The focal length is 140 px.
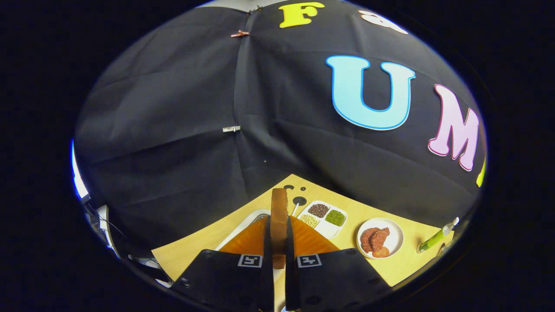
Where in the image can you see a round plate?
[392,242]

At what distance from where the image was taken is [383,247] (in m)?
0.276

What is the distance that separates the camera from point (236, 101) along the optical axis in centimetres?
71.2

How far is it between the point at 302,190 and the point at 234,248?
1.737ft

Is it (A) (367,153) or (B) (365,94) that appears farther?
(A) (367,153)

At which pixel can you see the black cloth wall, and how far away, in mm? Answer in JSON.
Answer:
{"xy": [173, 130], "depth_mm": 487}

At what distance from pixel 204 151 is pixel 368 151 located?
74.0 cm

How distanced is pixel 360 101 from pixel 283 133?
1.313 ft

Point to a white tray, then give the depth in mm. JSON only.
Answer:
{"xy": [253, 216], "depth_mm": 275}

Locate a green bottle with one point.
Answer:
(435,237)

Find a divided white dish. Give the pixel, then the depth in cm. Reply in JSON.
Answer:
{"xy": [327, 229], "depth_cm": 38.4}

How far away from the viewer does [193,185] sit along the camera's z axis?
2.102 feet

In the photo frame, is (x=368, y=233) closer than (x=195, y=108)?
Yes

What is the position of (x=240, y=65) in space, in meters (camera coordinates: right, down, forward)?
(-0.234, -0.639, 0.617)

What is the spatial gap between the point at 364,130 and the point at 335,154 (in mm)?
166

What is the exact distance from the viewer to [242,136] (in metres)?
0.795

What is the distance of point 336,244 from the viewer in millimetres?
339

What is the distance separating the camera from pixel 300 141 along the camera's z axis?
0.639m

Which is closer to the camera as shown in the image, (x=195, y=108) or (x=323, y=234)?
(x=323, y=234)

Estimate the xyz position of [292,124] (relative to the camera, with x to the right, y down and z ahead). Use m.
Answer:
(0.052, -0.195, 0.630)

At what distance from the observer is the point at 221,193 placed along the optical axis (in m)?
0.790

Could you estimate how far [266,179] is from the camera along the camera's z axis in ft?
2.888

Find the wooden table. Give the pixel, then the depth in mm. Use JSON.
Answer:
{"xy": [208, 242], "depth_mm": 329}
